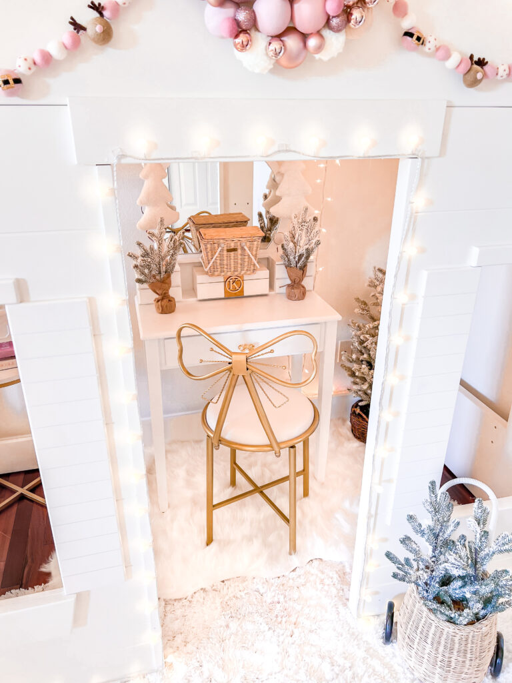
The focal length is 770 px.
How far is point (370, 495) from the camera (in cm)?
235.4
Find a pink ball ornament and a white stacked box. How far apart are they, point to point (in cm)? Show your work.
Pink ball ornament: at (293, 49), depth: about 178.4 cm
White stacked box: at (218, 284), depth: about 283.4 cm
Offset across the image: about 51.8 cm
Depth offset = 283.4 - 178.4 = 105.0 cm
Distance = sqrt(offset across the image^2 + depth offset^2) = sqrt(51.8^2 + 105.0^2) = 117.1 cm
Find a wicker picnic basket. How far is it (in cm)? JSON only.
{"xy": [230, 250], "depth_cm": 273.9}
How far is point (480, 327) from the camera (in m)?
3.021
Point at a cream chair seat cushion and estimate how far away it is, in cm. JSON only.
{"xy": [250, 420], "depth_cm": 261.2}
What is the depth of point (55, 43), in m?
1.719
